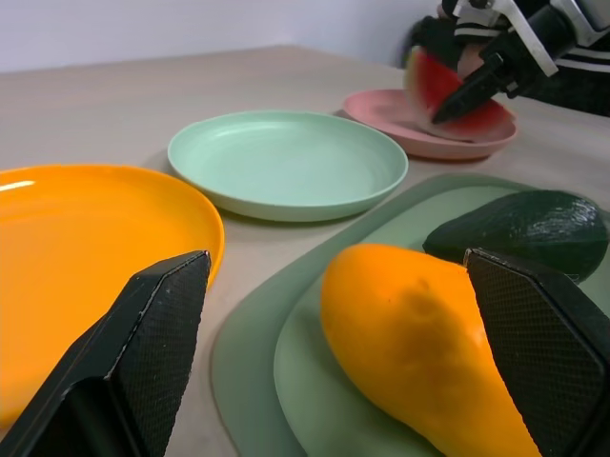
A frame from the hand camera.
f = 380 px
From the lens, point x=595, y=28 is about 0.251 m away.
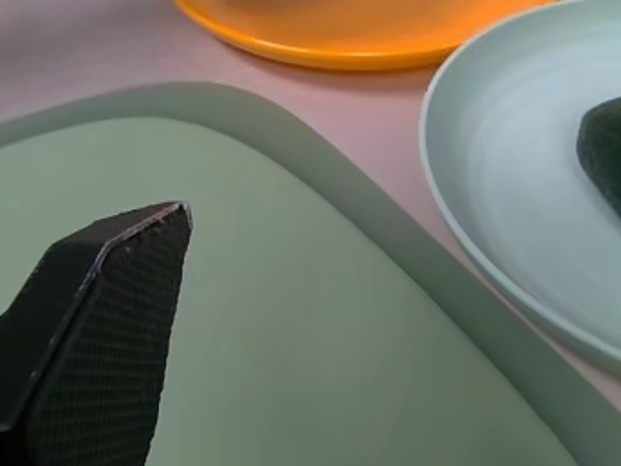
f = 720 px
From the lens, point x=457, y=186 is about 0.234 m away.
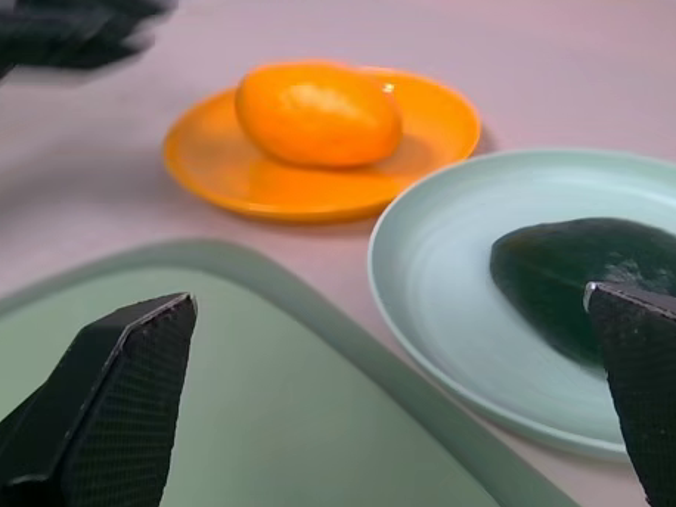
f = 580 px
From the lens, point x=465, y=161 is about 0.314 m away.
